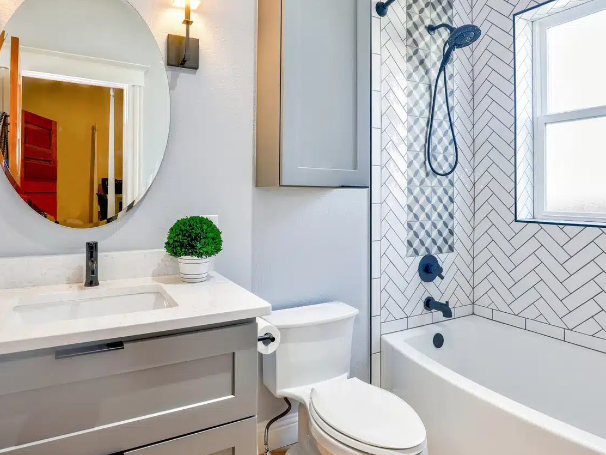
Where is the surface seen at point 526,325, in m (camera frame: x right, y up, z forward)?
(1.21, -0.53, 2.28)

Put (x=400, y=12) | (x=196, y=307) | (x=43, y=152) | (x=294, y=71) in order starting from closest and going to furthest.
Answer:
1. (x=196, y=307)
2. (x=43, y=152)
3. (x=294, y=71)
4. (x=400, y=12)

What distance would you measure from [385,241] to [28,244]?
1.63 metres

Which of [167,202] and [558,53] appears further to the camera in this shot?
[558,53]

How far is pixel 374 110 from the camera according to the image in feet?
6.91

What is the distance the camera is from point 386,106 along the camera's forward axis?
2.16 meters

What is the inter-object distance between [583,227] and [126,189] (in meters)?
2.11

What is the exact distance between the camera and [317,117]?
5.55 ft

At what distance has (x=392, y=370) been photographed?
6.91 ft

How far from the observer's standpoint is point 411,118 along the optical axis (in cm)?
227

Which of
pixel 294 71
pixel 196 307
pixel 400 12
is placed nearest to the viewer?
pixel 196 307

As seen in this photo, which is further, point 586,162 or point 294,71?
point 586,162

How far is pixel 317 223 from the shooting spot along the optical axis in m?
1.98

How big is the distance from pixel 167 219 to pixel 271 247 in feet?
1.61

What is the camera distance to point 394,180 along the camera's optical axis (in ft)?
7.24

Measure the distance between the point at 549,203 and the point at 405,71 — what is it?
1103 mm

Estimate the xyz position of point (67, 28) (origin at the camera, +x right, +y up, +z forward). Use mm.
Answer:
(-837, 707, 1382)

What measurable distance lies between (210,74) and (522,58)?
5.81 ft

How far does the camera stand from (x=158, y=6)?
1543 mm

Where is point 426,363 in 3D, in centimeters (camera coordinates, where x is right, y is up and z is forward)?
(56, -63, 189)

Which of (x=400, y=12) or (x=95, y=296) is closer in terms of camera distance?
(x=95, y=296)

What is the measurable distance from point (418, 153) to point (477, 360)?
1215 mm

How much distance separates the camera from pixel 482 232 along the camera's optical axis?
252 cm
